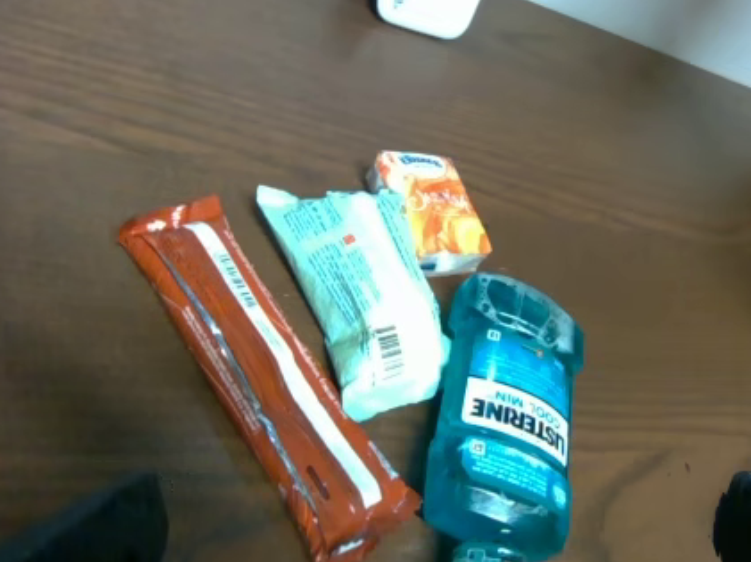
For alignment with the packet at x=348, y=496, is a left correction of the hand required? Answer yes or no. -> yes
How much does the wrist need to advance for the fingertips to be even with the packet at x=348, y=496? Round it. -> 10 cm along the approach axis.
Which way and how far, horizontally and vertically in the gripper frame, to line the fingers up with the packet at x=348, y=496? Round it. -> The gripper should go 3 cm left and 10 cm down.
